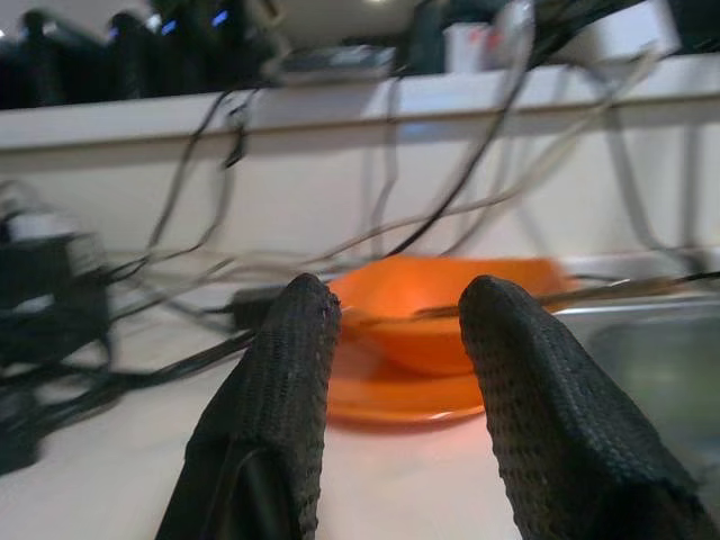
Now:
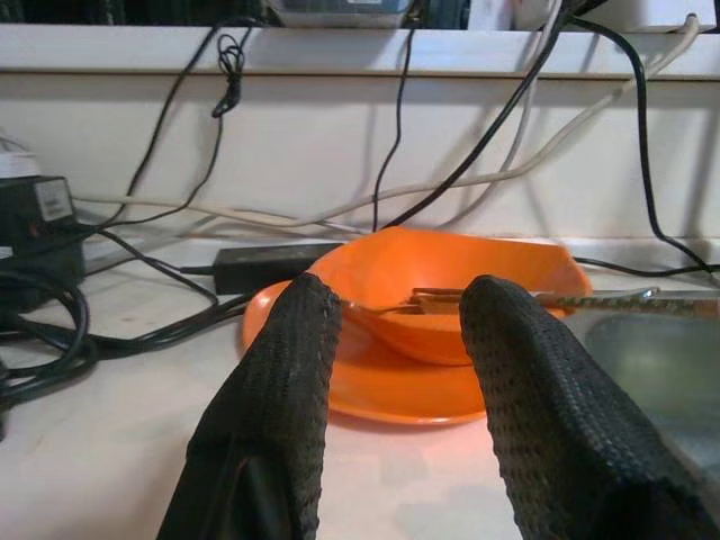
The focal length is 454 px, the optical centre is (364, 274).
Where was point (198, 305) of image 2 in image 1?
[216, 341]
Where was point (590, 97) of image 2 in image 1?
[566, 123]
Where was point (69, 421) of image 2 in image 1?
[99, 442]
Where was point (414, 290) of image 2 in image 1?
[417, 311]
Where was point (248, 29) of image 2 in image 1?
[251, 92]
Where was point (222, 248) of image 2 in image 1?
[238, 289]
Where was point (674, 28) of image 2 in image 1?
[635, 57]
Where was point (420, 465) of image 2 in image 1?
[420, 459]
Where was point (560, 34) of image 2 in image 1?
[531, 71]
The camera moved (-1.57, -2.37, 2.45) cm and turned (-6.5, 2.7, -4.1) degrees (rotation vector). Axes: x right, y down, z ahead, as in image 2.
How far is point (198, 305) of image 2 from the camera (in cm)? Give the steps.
Match in image 1: (216, 341)
Lens distortion: small
With the camera's turn undone = (216, 341) rotated by (6.5, -2.7, 4.1) degrees = (191, 278)
Parallax in y = 278 − 305 = -27 px
Pixels from centre = 278 − 274 = 4 px
Depth = (focal length × move down − pixels from centre × move ahead) / parallax = (454 × (-2.37) − 4 × 2.45) / (-27) = (-1075.98 − 9.8) / (-27) = -1085.78 / (-27) = 40.2 cm
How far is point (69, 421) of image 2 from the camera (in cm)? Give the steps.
Match in image 1: (99, 442)
Lens distortion: small
With the camera's turn undone = (99, 442) rotated by (6.5, -2.7, 4.1) degrees = (69, 370)
Parallax in y = 370 − 421 = -51 px
Pixels from centre = 370 − 274 = 96 px
Depth = (focal length × move down − pixels from centre × move ahead) / parallax = (454 × (-2.37) − 96 × 2.45) / (-51) = (-1075.98 − 235.2) / (-51) = -1311.18 / (-51) = 25.7 cm
